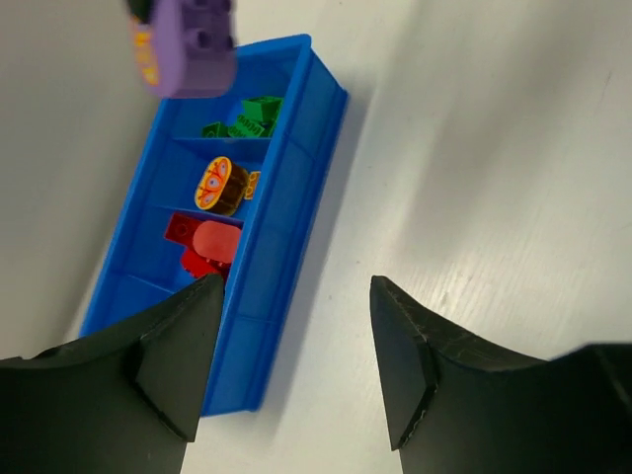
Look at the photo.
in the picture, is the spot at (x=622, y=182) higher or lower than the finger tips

Higher

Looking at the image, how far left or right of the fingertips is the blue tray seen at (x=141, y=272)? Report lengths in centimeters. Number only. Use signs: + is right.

-18.7

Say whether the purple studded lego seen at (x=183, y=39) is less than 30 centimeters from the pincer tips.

Yes

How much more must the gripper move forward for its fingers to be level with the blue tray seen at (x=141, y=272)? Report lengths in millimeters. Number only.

169

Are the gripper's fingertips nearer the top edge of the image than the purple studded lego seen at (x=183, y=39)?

No

